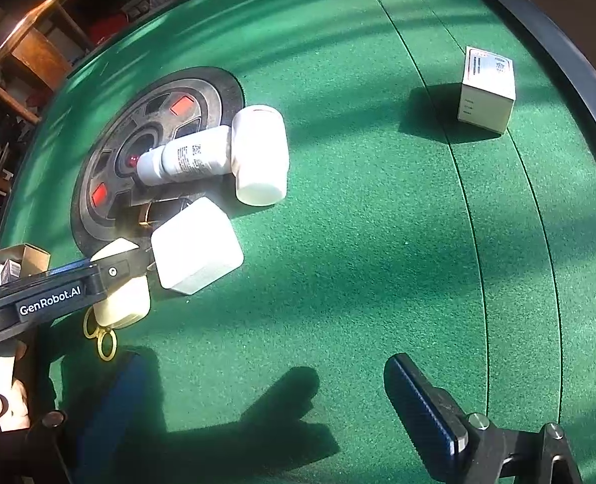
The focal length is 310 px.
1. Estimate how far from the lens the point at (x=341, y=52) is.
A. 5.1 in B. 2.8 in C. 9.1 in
C
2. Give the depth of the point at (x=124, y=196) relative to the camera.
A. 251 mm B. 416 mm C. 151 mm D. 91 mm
A
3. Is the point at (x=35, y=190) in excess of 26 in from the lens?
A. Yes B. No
B
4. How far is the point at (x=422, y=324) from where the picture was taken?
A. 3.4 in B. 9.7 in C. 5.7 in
C
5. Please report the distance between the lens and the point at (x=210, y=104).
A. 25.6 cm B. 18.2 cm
A
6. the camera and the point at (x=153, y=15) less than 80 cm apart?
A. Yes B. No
A
